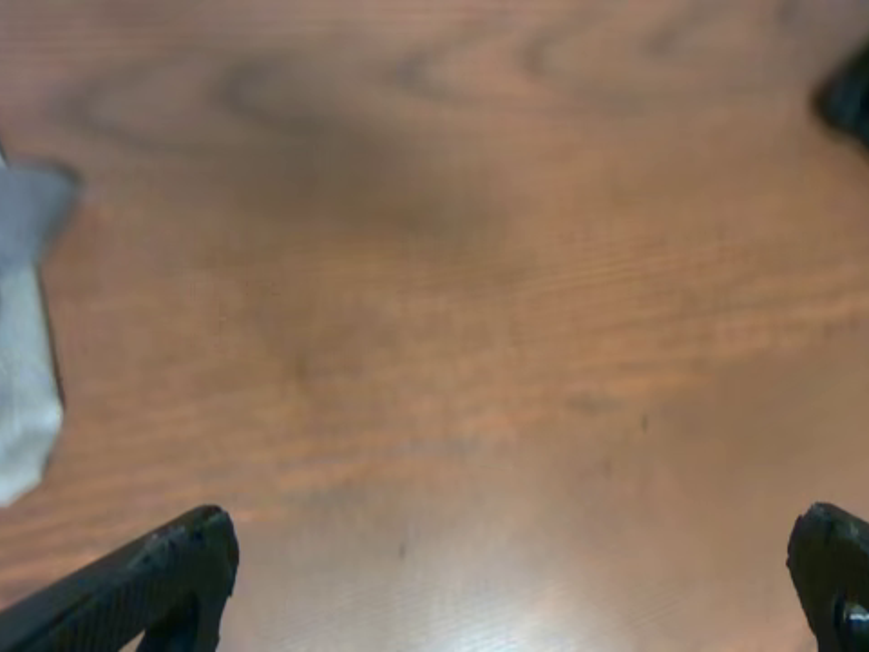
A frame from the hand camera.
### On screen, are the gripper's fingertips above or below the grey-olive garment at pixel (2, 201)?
Below.

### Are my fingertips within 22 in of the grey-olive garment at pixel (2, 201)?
Yes.

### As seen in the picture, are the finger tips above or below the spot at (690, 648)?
Above.

